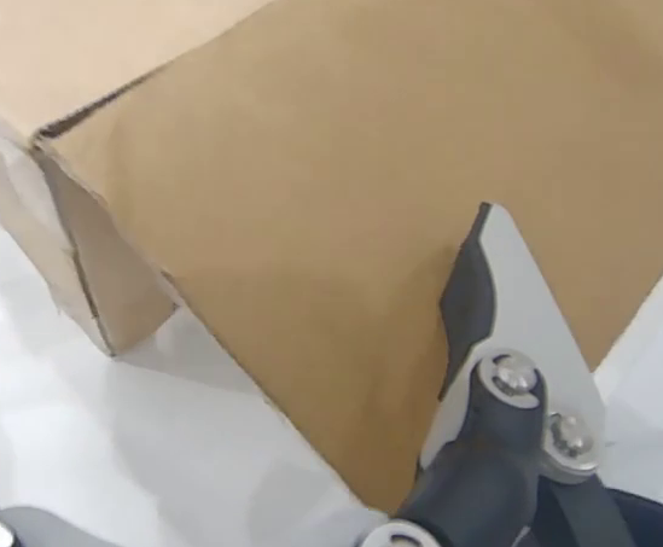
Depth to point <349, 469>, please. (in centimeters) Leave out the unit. 12.1
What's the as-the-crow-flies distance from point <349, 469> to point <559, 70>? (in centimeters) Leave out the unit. 12.5
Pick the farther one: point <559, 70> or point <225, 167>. point <559, 70>
